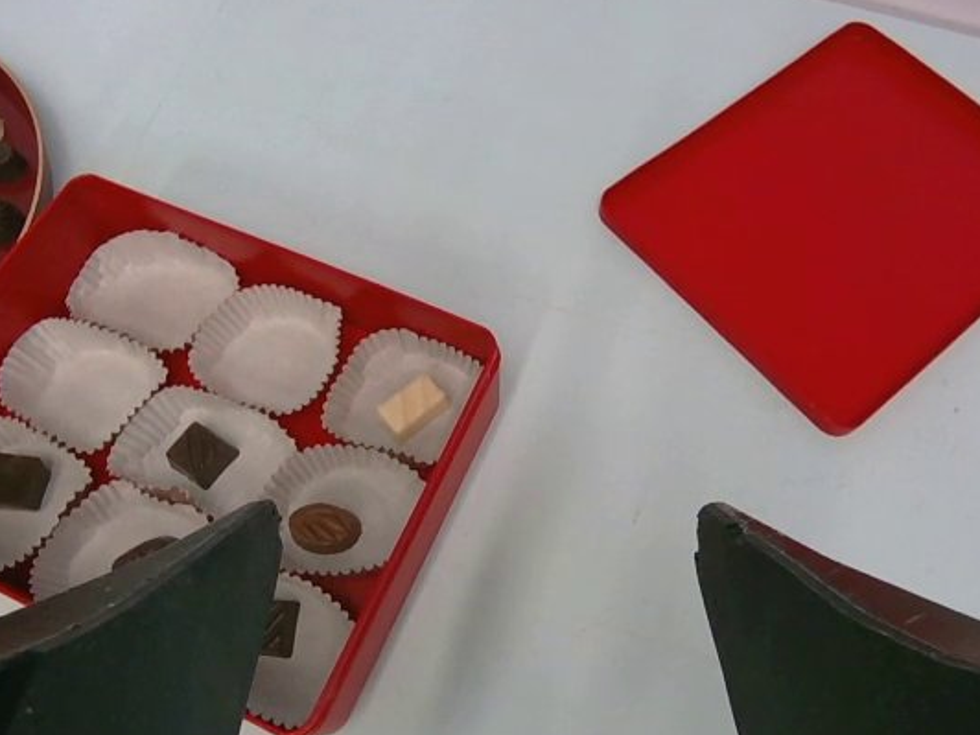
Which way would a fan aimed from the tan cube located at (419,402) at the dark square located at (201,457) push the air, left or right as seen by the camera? left
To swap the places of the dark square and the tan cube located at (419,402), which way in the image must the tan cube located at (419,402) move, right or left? left
